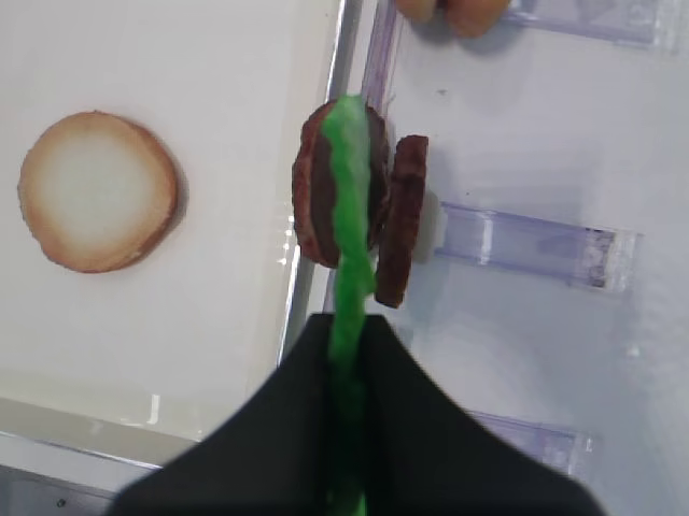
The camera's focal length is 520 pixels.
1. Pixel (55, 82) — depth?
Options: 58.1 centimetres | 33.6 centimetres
33.6 centimetres
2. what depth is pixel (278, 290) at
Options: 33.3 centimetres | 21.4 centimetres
33.3 centimetres
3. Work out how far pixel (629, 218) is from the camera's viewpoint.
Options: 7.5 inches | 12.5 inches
12.5 inches
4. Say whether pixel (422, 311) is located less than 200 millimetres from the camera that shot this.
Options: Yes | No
No
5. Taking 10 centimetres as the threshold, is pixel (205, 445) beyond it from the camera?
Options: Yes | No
No
